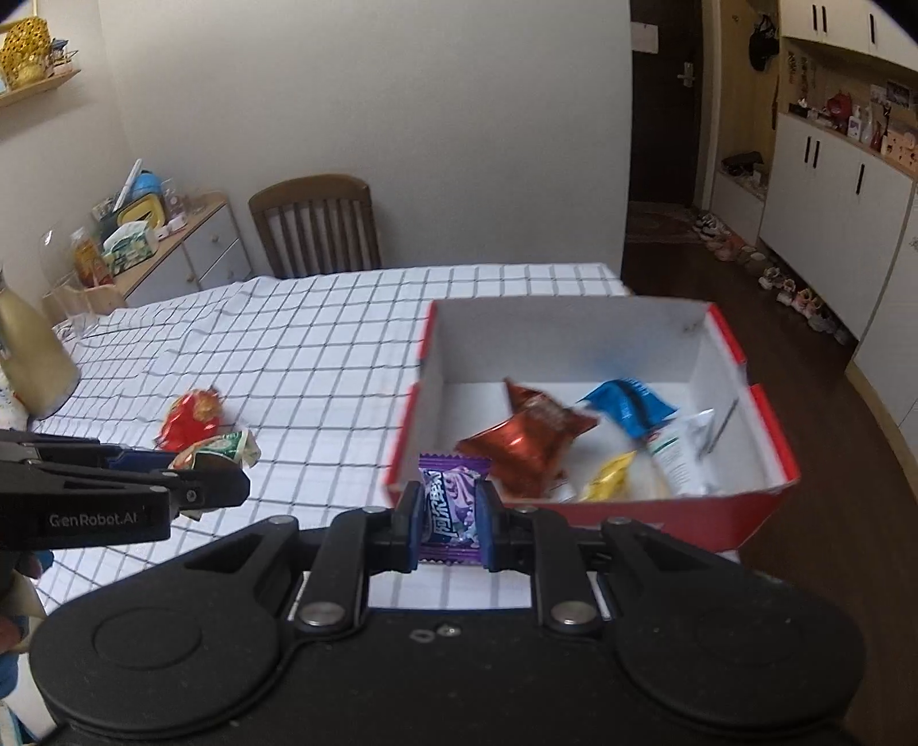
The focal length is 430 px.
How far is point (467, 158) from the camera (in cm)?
107.8
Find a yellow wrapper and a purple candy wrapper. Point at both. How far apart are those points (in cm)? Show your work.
Yellow wrapper: at (610, 482), depth ≈ 29.4 cm
Purple candy wrapper: at (451, 477), depth ≈ 13.4 cm
Gap across the image ≈ 12.3 cm
Depth gap = 29.4 − 13.4 = 16.0 cm
Straight-line distance = √(gap across the image² + depth gap²) = √(12.3² + 16.0²) = 20.2 cm
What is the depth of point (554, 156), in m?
1.059
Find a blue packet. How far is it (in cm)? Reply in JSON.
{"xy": [626, 400], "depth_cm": 35.3}
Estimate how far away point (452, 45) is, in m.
0.844
